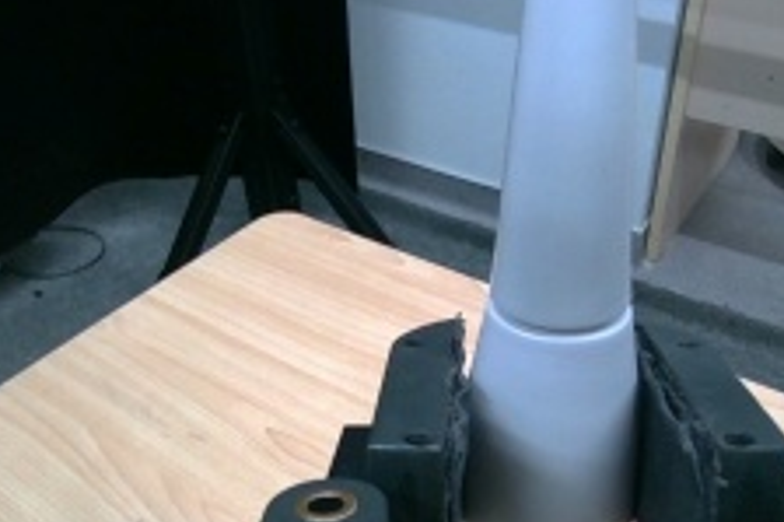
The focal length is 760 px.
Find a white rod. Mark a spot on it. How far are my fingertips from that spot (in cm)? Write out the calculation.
Where the fingertips would meet: pixel (538, 380), depth ≈ 11.2 cm
White rod: pixel (547, 488), depth ≈ 9.1 cm
Forward = object depth − fingertip depth = 9.1 − 11.2 = -2.1 cm
Right of the fingertips ≈ -0.1 cm
Down from the fingertips ≈ 1.2 cm
Total distance = √(forward² + right² + down²) = √((-2.1)² + (-0.1)² + 1.2²) = 2.4 cm
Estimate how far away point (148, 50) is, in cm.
153.6
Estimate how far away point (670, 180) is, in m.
1.444
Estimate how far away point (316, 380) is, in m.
0.456
